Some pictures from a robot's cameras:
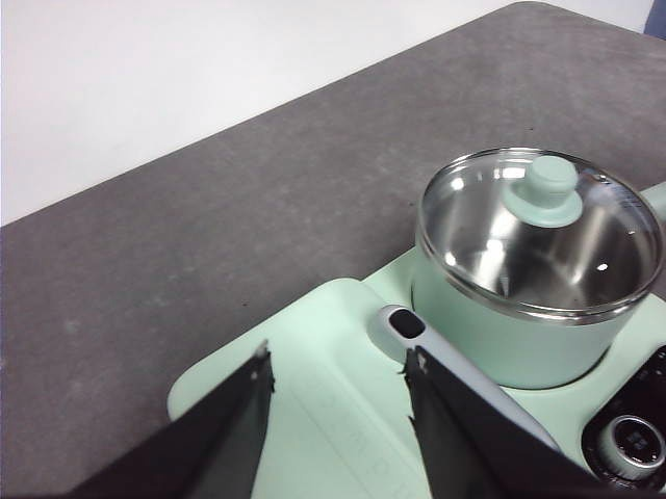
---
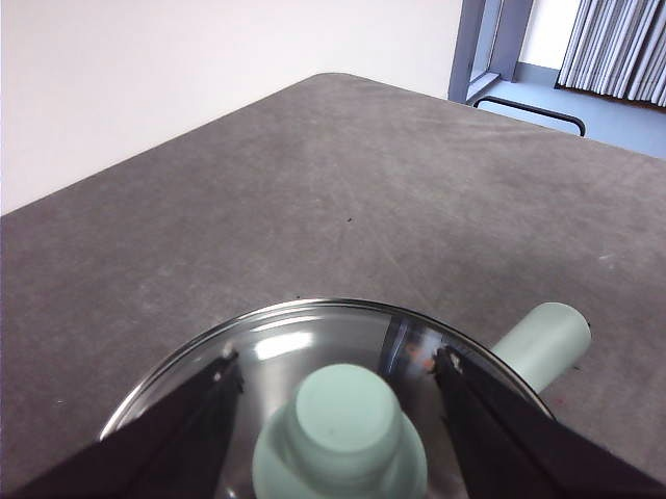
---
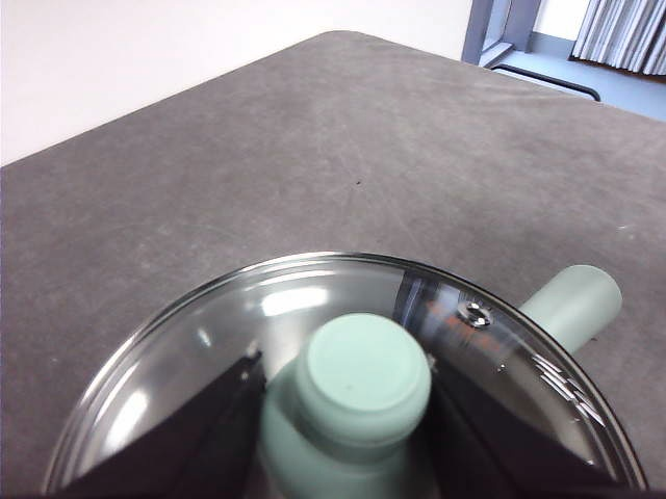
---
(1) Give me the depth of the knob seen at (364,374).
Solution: 10.3 cm
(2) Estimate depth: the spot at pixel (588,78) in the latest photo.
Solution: 287.6 cm
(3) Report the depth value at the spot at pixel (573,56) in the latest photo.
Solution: 299.8 cm
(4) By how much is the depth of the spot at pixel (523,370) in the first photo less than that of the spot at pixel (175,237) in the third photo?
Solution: 9.4 cm
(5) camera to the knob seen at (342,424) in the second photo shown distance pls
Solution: 11.9 cm
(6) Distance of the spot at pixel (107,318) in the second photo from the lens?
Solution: 38.9 cm
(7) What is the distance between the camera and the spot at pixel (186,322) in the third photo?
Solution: 15.6 cm
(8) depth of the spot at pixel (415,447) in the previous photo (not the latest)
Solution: 13.9 cm
